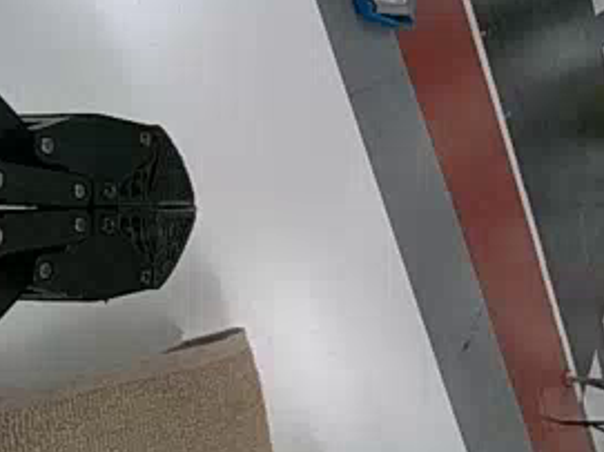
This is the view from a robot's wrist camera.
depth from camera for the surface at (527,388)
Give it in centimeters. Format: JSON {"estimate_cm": 267.1}
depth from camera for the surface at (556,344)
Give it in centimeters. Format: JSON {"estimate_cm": 310.3}
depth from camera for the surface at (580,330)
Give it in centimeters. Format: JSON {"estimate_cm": 351.4}
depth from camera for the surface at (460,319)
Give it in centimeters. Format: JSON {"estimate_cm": 219.2}
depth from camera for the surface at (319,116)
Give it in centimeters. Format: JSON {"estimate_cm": 41.6}
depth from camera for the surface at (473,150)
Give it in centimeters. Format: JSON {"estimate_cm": 250.2}
